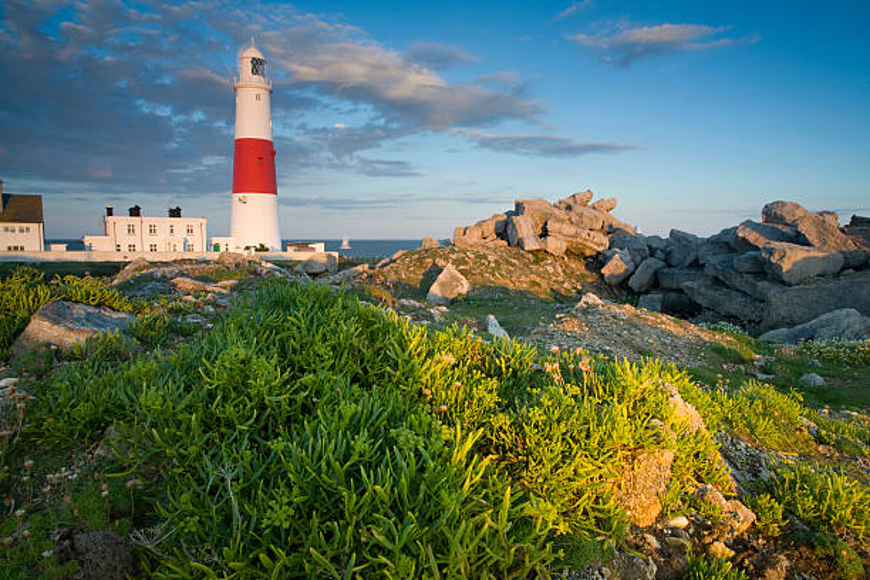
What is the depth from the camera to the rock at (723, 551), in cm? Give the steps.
Edges: (709, 545), (733, 556)
Real size parallel to the image plane ≈ 18.0 cm
Size in the image = √((733 − 709)² + (556 − 545)²) = 26 px
Focal length ≈ 470 px
Depth = focal length × real size ÷ size in the image = 470 × 18.0 ÷ 26 = 325.4 cm
